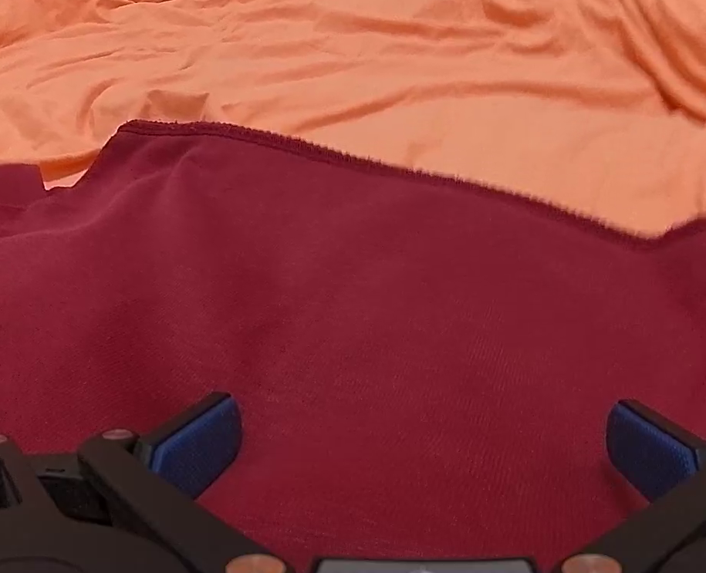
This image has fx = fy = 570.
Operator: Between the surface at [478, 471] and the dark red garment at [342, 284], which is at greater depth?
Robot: Of the two, the surface at [478, 471] and the dark red garment at [342, 284], the farther is the dark red garment at [342, 284].
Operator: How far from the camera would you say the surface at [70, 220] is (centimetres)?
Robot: The camera sees the surface at [70, 220] at a depth of 28.1 cm.
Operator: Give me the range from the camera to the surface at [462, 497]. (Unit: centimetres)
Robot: The depth of the surface at [462, 497] is 15.1 cm.
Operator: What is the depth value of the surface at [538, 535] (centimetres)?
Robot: Looking through the camera, the surface at [538, 535] is about 14.0 cm away.
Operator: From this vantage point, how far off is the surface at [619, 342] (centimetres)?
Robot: The depth of the surface at [619, 342] is 20.8 cm.
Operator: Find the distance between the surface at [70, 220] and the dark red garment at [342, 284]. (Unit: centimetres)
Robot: As the crow flies, the surface at [70, 220] to the dark red garment at [342, 284] is 15.9 cm.
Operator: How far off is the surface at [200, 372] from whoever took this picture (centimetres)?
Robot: The distance between the lens and the surface at [200, 372] is 19.0 cm.
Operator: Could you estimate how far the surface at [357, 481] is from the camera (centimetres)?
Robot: From where the picture was taken, the surface at [357, 481] is about 15.5 cm away.
